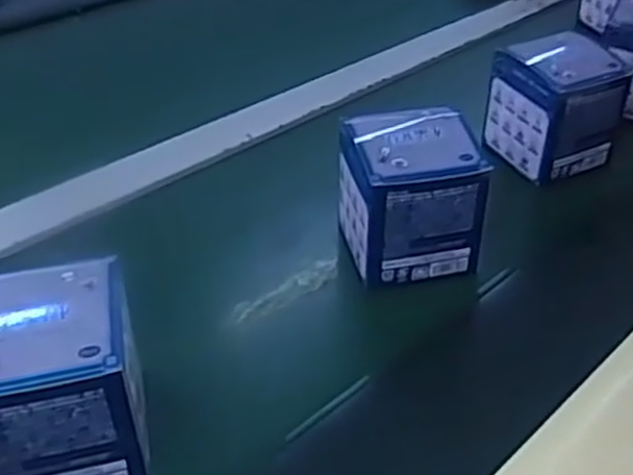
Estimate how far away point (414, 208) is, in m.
0.51
